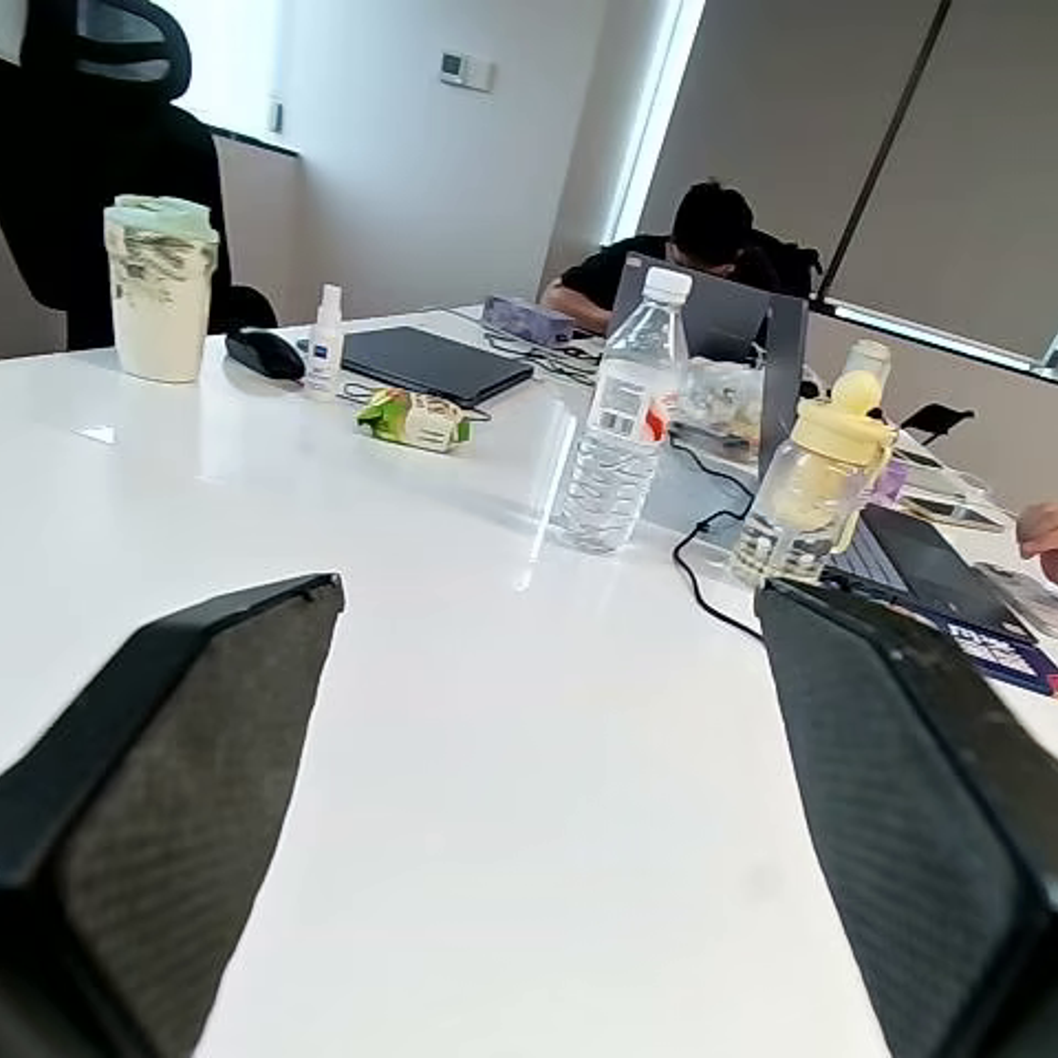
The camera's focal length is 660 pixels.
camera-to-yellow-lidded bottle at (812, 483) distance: 61.4 cm
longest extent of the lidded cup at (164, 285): 17.4 cm
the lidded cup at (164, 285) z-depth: 66.0 cm
